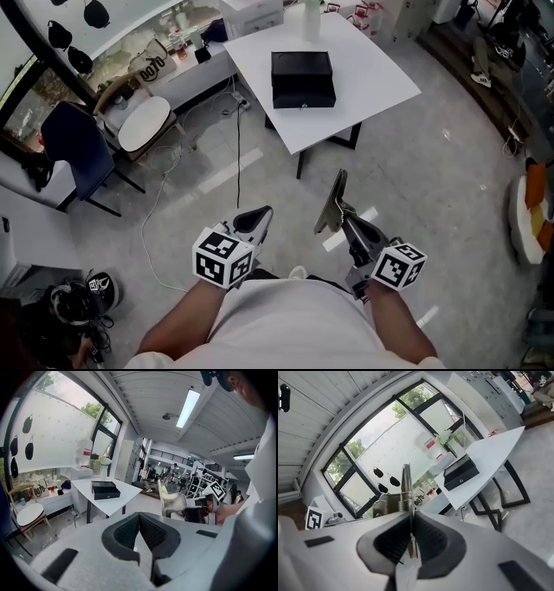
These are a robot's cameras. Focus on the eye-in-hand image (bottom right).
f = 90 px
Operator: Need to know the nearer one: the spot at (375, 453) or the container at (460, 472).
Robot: Should be the container at (460, 472).
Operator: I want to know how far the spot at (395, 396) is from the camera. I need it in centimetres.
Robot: Somewhere near 149.2 centimetres.
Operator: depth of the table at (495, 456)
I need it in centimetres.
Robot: Roughly 43.0 centimetres.
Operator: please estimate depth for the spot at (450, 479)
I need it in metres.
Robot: Maybe 0.590 metres.
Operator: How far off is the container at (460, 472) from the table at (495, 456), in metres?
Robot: roughly 0.249 metres
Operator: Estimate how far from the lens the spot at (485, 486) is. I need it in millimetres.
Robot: It's about 1294 millimetres away.
